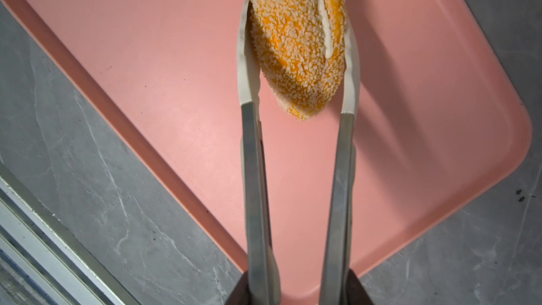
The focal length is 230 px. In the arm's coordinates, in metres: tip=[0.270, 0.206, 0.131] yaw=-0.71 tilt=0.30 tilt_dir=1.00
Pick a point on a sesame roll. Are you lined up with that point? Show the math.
Sesame roll: pixel (297, 34)
Where the gripper would land: (299, 185)
Offset right in the picture ≈ 0.001 m
Offset up in the picture ≈ 0.100 m
Picture right, in the arm's axes = (cos(yaw), sin(yaw)) = (cos(-0.71), sin(-0.71)) = (0.758, -0.652)
Picture up, in the arm's axes = (-sin(yaw), cos(yaw)) = (0.652, 0.758)
Move = offset right × picture right + offset up × picture up = 0.001 × (0.758, -0.652) + 0.100 × (0.652, 0.758) = (0.066, 0.075) m
New position = tip + move = (0.270, 0.206) + (0.066, 0.075) = (0.336, 0.281) m
Distance to move = √(0.066² + 0.075²) = 0.100 m
Lined up (within 0.02 m)? 0.100 ≥ 0.02, so no
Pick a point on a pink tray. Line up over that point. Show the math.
Pink tray: pixel (132, 42)
Where the gripper would land: (299, 185)
Offset right in the picture ≈ -0.139 m
Offset up in the picture ≈ 0.116 m
Picture right, in the arm's axes = (cos(yaw), sin(yaw)) = (cos(-0.71), sin(-0.71)) = (0.758, -0.652)
Picture up, in the arm's axes = (-sin(yaw), cos(yaw)) = (0.652, 0.758)
Move = offset right × picture right + offset up × picture up = -0.139 × (0.758, -0.652) + 0.116 × (0.652, 0.758) = (-0.030, 0.179) m
New position = tip + move = (0.270, 0.206) + (-0.030, 0.179) = (0.240, 0.385) m
Distance to move = √((-0.030)² + 0.179²) = 0.181 m
Already lined up (within 0.02 m)? 0.181 ≥ 0.02, so no
